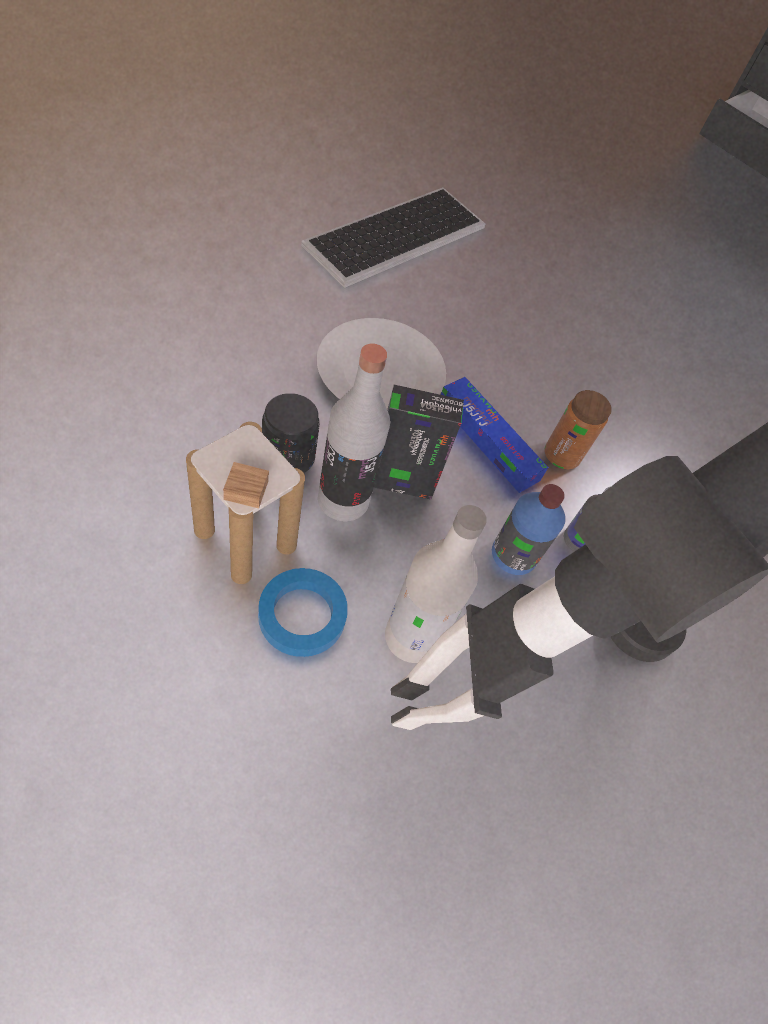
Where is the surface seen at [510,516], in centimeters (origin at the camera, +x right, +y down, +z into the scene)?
(17.1, 0.6, 98.8)

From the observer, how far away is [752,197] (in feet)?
5.56

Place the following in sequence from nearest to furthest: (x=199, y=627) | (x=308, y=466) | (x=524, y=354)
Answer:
(x=199, y=627) → (x=308, y=466) → (x=524, y=354)

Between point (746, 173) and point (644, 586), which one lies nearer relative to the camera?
point (644, 586)

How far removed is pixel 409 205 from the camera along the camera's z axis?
1.44 m

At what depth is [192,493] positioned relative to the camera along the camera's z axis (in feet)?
2.98

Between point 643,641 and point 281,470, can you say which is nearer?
point 281,470

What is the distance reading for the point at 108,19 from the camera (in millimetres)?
1656

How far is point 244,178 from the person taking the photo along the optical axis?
1429 mm

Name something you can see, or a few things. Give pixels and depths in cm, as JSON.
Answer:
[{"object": "bottle", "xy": [436, 588], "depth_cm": 78.6}]

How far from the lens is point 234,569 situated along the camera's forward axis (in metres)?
0.94

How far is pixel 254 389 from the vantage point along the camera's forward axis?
115.0 cm

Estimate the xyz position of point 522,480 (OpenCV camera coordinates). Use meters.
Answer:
(0.210, -0.048, 1.103)

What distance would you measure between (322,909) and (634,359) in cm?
103.5

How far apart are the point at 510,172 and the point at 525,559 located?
996mm

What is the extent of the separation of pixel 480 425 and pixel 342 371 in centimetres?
24.5

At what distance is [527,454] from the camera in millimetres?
1118

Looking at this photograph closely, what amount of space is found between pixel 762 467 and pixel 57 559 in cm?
82.8
